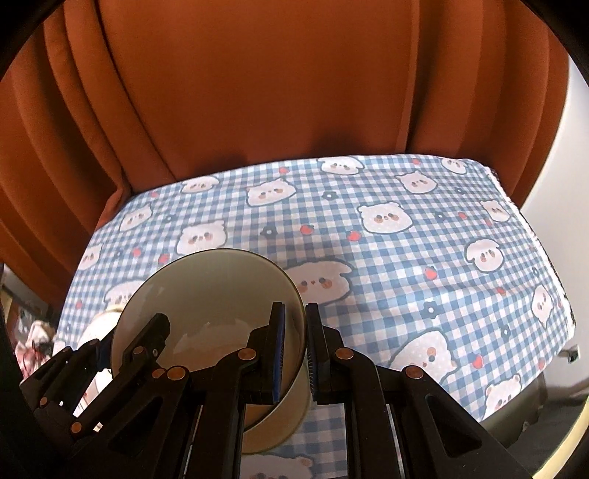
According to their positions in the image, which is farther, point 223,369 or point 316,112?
point 316,112

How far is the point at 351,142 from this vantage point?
1.590 ft

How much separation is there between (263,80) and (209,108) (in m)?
0.123

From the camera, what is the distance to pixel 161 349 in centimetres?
11.7

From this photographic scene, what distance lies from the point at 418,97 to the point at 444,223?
31.0 cm

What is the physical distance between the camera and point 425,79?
33.9 cm

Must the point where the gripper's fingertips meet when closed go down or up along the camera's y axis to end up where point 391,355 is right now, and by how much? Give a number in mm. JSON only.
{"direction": "down", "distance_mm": 91}

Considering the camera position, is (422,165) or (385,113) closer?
(385,113)

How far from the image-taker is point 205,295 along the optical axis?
0.487 feet

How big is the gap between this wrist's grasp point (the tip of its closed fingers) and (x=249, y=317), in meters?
0.035

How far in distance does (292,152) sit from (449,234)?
1.272 ft

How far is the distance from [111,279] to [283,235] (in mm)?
356

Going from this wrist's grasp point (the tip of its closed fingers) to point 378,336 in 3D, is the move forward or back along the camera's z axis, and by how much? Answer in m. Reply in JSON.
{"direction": "forward", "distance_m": 0.132}

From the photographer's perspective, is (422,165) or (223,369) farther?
(422,165)

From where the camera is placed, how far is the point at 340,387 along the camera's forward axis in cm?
6.5

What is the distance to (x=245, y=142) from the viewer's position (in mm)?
460

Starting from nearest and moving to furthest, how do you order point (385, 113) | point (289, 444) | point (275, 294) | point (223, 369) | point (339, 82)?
point (223, 369)
point (275, 294)
point (289, 444)
point (339, 82)
point (385, 113)

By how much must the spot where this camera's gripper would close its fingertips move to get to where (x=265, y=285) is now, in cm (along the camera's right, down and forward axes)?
(-1.8, -1.7, 0.6)

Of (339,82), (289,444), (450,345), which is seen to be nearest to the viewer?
(289,444)

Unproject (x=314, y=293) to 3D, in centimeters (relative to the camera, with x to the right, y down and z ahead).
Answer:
(2.9, 5.5, 30.6)

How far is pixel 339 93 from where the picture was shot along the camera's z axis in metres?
0.380

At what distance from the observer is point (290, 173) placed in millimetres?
485

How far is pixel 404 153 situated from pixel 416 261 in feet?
1.127

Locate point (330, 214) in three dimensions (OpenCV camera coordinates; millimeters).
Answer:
(67, -67, 395)

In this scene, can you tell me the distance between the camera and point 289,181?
1.524 feet

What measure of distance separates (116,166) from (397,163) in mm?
679

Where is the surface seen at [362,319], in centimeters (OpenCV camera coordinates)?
(9.0, 8.7, 27.7)
